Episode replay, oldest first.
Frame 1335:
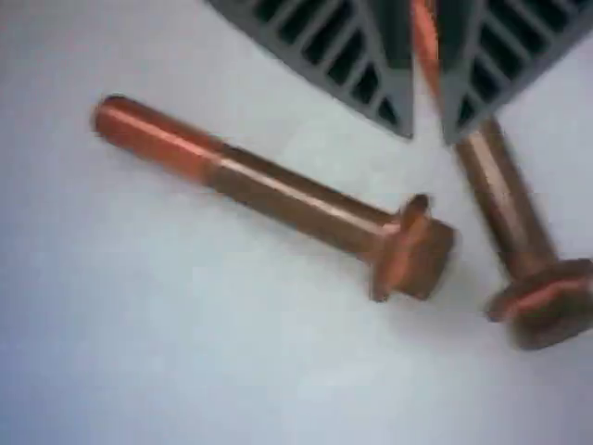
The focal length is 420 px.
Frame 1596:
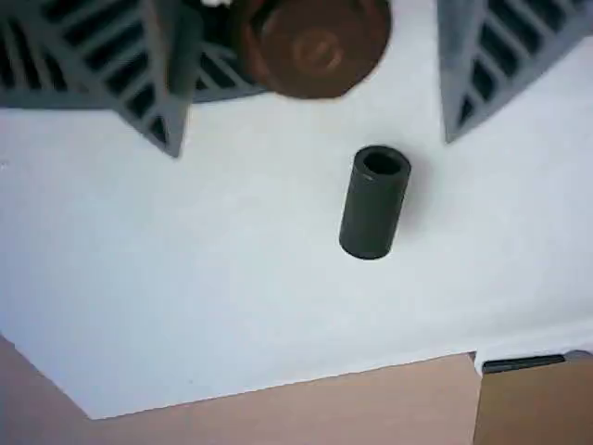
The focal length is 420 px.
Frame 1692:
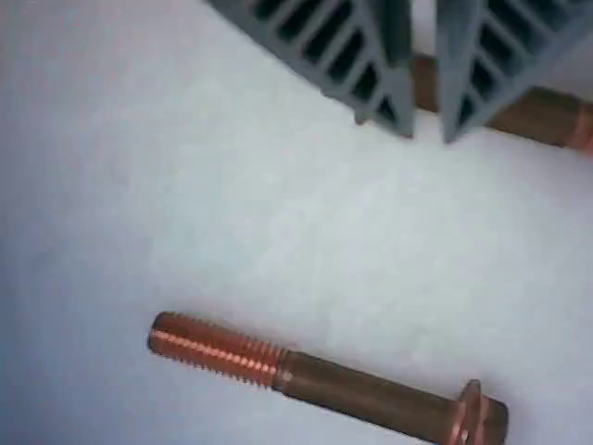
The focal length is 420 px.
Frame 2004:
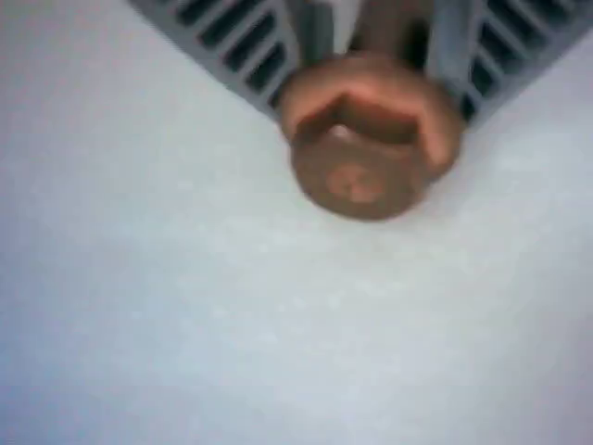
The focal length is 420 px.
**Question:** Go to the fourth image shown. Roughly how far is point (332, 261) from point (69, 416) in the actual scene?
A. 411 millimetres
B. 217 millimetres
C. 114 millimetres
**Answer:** C. 114 millimetres

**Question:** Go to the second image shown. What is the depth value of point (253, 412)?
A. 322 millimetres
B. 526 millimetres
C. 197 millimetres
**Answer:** C. 197 millimetres

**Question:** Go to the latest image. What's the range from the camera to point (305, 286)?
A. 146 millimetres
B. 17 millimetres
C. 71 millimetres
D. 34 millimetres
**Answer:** A. 146 millimetres

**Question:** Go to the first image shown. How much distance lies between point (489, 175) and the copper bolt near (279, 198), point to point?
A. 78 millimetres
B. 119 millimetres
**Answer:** A. 78 millimetres

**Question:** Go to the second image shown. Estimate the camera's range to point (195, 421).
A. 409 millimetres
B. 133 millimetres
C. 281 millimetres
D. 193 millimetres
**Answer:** D. 193 millimetres

